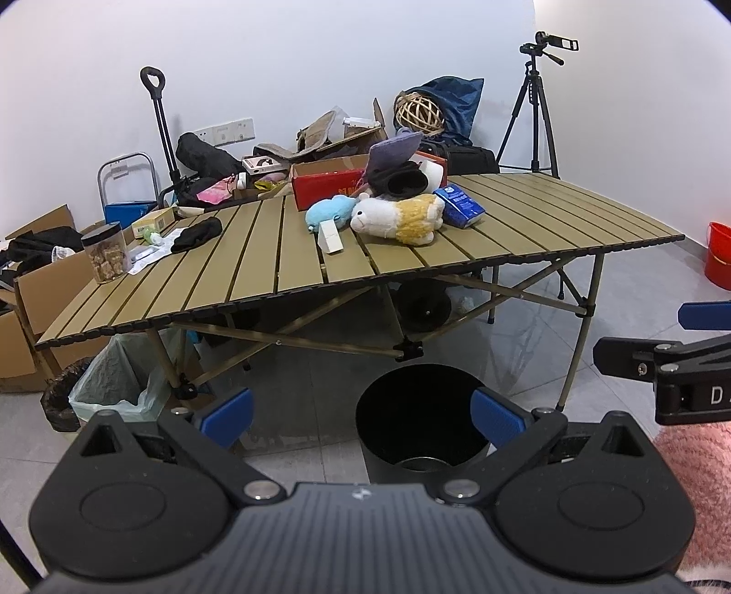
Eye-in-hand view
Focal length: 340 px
(1) If I'm looking through this camera, how far away is point 379,191, in cm? Number only.
Solution: 51.4
(2) What's the distance from my viewpoint to point 549,539, in cm? Number only.
Solution: 4.0
(3) Compute the norm of the vector from point 331,463 to point 379,191. Use cm. Number only.
Solution: 58.0
(4) Point 611,151 or point 587,352, which one's closer?
Solution: point 587,352
